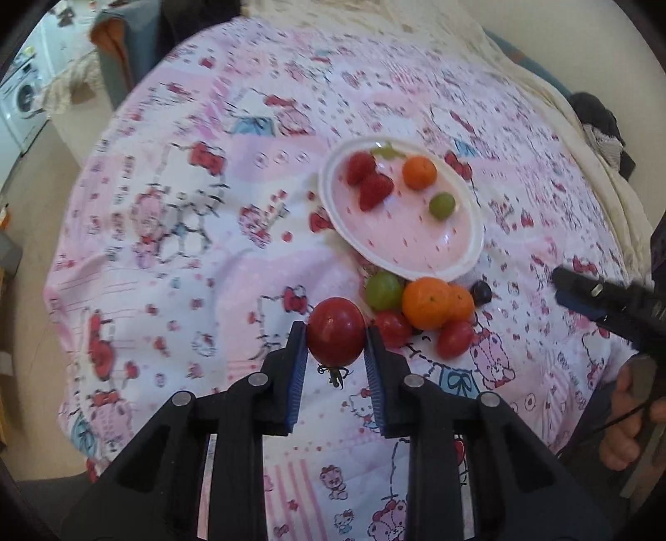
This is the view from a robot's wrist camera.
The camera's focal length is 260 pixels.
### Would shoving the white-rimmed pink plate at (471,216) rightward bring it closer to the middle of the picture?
no

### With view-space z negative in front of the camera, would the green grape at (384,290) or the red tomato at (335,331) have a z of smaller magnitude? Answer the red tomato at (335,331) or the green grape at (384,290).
the red tomato

